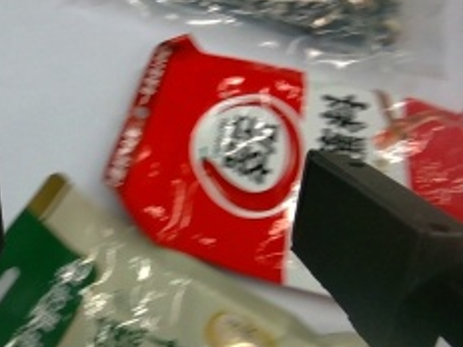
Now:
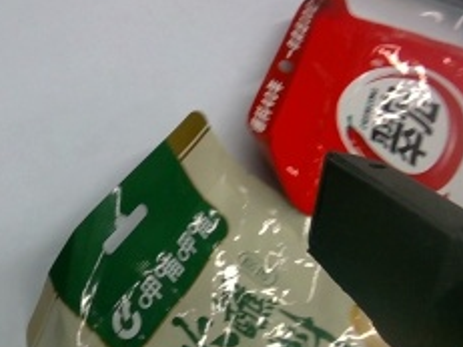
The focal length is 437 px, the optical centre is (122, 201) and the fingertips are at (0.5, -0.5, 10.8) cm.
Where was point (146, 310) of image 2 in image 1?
out of view
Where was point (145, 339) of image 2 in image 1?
out of view
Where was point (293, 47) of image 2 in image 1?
[148, 92]
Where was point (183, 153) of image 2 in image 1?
[45, 214]
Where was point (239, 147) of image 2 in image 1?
[101, 196]
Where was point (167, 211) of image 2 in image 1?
[38, 268]
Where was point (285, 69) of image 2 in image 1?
[141, 115]
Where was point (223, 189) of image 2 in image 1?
[90, 238]
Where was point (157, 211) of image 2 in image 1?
[28, 270]
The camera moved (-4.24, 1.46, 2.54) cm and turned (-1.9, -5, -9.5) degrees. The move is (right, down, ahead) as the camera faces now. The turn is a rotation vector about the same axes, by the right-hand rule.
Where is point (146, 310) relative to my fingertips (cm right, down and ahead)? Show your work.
Same point in image 1: out of view, so can't triangulate
Estimated depth ≈ 15.9 cm
Right of the camera = (x - centre x) · depth / focal length = (146 - 122) · 15.9 / 437 = 0.9 cm
Down from the camera = (y - centre y) · depth / focal length = (310 - 201) · 15.9 / 437 = 4.0 cm
From the fingertips = (right, down, depth) - fingertips = (0.9, 4.0, 15.9) - (0.5, -0.5, 10.8) = (0.4, 4.5, 5.1) cm
Is that point where the fingertips would close? no
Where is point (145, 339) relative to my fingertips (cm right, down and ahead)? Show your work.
Same point in image 1: out of view, so can't triangulate
Estimated depth ≈ 15.6 cm
Right of the camera = (x - centre x) · depth / focal length = (145 - 122) · 15.6 / 437 = 0.8 cm
Down from the camera = (y - centre y) · depth / focal length = (339 - 201) · 15.6 / 437 = 4.9 cm
From the fingertips = (right, down, depth) - fingertips = (0.8, 4.9, 15.6) - (0.5, -0.5, 10.8) = (0.3, 5.4, 4.8) cm
Is that point where the fingertips would close? no
